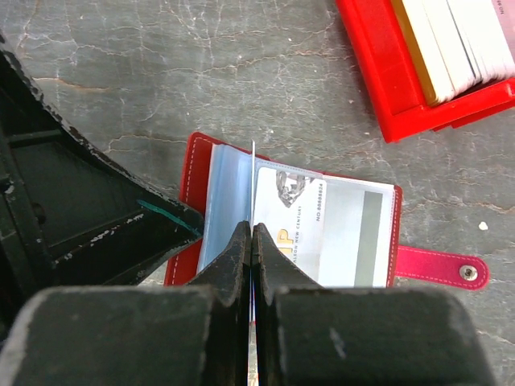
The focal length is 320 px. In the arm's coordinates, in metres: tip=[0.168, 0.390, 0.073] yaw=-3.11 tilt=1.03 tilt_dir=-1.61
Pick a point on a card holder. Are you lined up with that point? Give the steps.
Card holder: at (462, 271)
Where the gripper would land if it went straight down: (242, 233)
Offset right in the image ~ 0.159 m
Offset up in the image ~ -0.030 m
Image right, in the arm's axes = (cos(yaw), sin(yaw)) = (cos(-3.11), sin(-3.11)) = (-1.000, -0.032)
Image up, in the arm's axes = (-sin(yaw), cos(yaw)) = (0.032, -1.000)
Move = offset right * image right + offset up * image up = 0.159 * (-1.000, -0.032) + (-0.030) * (0.032, -1.000) = (-0.160, 0.025) m
Target = tip + move = (0.168, 0.390) + (-0.160, 0.025) = (0.008, 0.415) m
Length of the move = sqrt((-0.160)**2 + 0.025**2) = 0.162 m
Lined up (within 0.02 m)? 0.162 >= 0.02, so no
